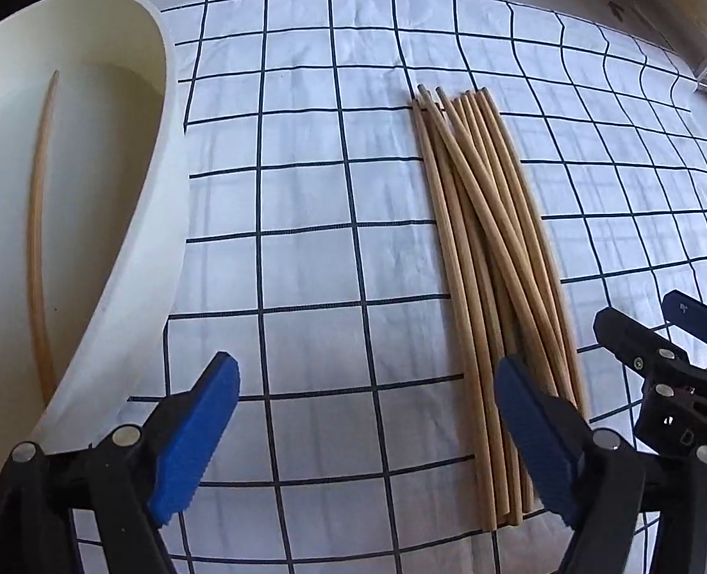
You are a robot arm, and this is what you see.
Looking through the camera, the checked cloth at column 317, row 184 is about twenty centimetres away.
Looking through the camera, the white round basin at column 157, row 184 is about ten centimetres away.
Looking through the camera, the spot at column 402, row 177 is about twenty centimetres away.
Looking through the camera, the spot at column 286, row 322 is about seventeen centimetres away.
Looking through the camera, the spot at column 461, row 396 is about seventeen centimetres away.
